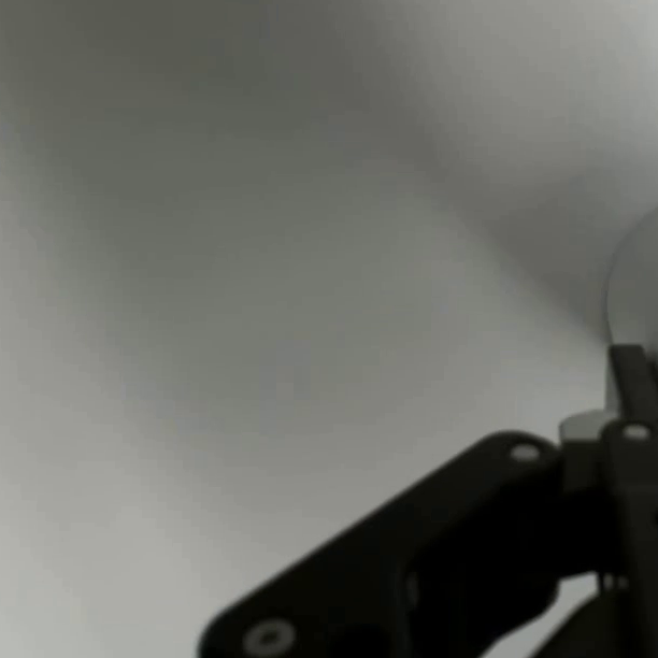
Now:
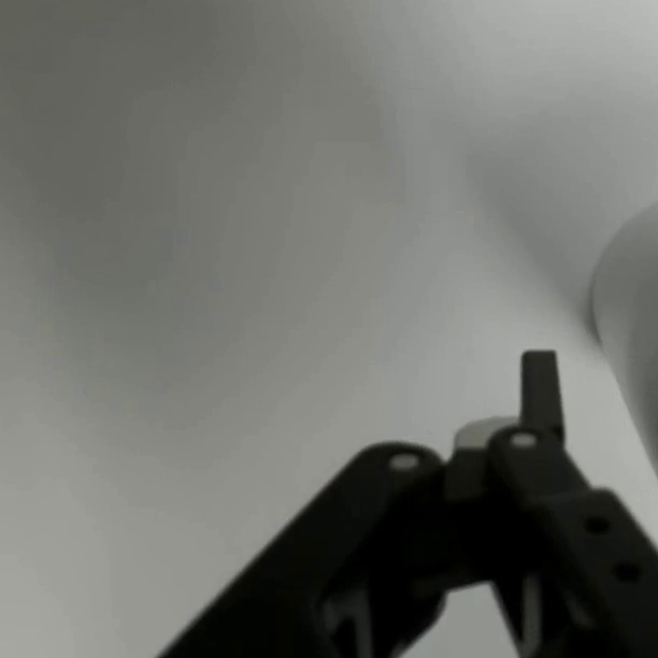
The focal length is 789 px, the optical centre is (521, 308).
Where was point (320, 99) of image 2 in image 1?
out of view
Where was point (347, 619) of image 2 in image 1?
on the gripper
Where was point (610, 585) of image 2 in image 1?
on the gripper
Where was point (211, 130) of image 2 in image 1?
out of view
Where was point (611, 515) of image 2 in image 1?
on the gripper
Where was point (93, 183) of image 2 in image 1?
out of view
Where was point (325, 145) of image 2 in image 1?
out of view
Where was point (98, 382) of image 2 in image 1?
out of view
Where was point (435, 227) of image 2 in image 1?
out of view
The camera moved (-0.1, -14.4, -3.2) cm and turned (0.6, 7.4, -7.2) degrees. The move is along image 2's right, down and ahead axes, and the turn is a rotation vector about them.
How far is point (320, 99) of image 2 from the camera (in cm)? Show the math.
Same point in image 1: out of view, so can't triangulate
Depth by eye: about 24.0 cm
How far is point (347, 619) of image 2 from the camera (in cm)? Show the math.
Same point in image 1: it moves with the camera, so can't triangulate
Depth by eye: about 9.3 cm
